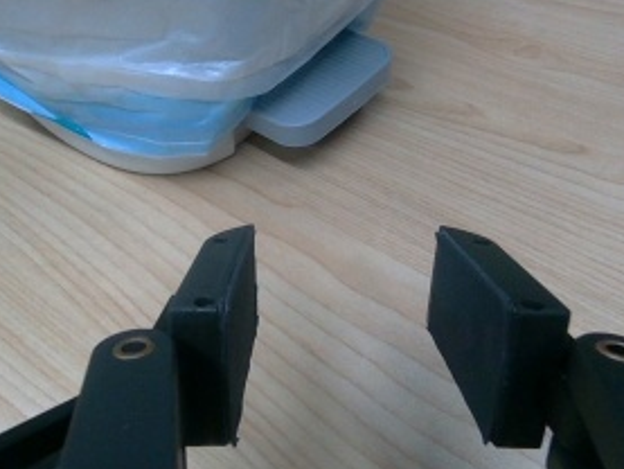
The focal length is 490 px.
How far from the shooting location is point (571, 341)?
2.84 inches

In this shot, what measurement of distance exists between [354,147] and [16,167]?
155 mm

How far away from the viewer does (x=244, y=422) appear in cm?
14.6

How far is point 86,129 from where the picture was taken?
187 mm

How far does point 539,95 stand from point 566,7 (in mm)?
86

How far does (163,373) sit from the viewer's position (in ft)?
0.21

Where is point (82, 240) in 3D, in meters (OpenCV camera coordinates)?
(-0.092, 0.002, 0.192)

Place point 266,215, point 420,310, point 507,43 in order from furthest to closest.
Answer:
point 507,43
point 266,215
point 420,310

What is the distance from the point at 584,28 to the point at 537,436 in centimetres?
26.3

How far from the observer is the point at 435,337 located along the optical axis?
106mm

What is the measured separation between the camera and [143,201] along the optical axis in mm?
204

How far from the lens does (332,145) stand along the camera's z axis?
220 mm

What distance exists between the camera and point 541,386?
0.07 meters

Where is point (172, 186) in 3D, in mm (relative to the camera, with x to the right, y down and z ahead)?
(-60, -21, 209)

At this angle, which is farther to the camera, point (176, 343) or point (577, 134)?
point (577, 134)

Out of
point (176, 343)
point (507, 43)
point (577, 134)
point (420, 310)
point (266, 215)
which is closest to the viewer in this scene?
point (176, 343)

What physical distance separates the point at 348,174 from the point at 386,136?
0.03 metres

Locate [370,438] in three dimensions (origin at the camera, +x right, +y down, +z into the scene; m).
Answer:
(0.017, 0.060, 0.142)

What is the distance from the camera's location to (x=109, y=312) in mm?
172

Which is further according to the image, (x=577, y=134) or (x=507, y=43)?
(x=507, y=43)

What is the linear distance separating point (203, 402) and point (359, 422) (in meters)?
0.08

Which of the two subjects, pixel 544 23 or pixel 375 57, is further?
pixel 544 23
